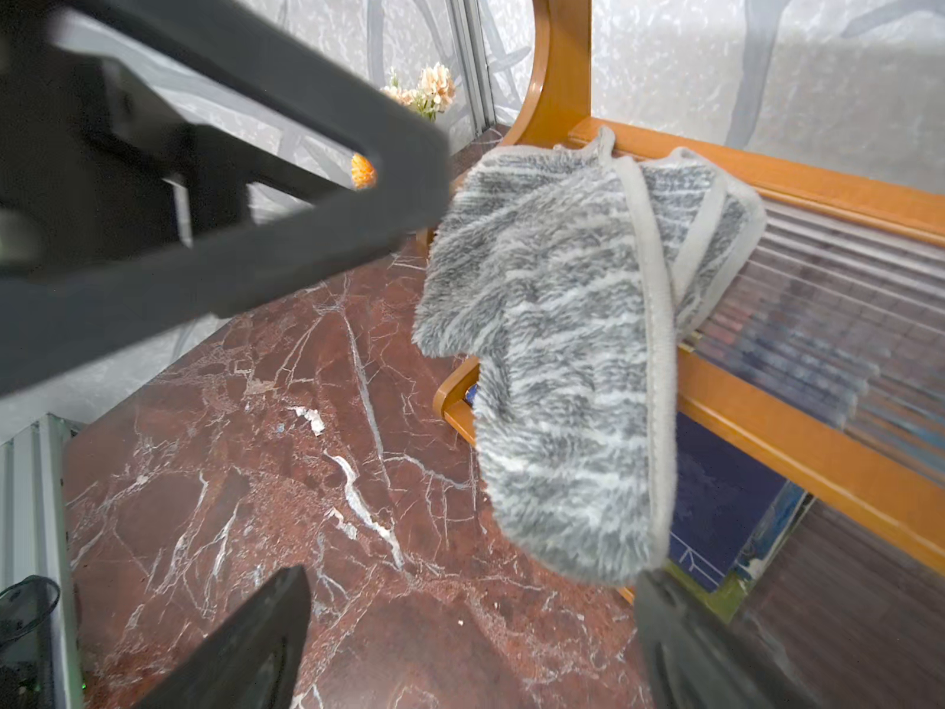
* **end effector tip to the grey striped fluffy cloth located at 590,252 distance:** 0.10 m
